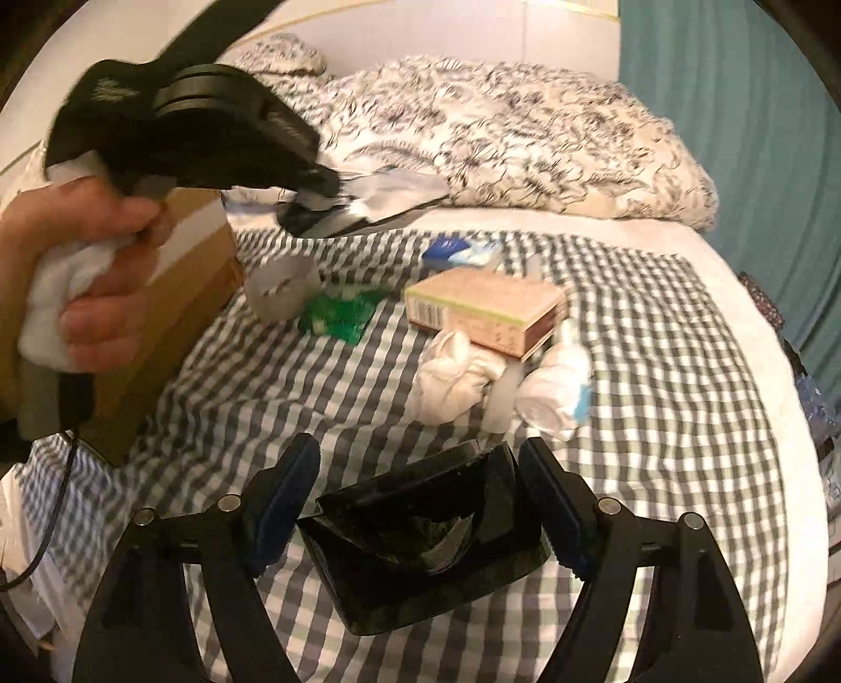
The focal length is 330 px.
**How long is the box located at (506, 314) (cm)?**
Approx. 11.5 cm

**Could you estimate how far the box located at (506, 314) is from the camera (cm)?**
Approx. 19.7 cm

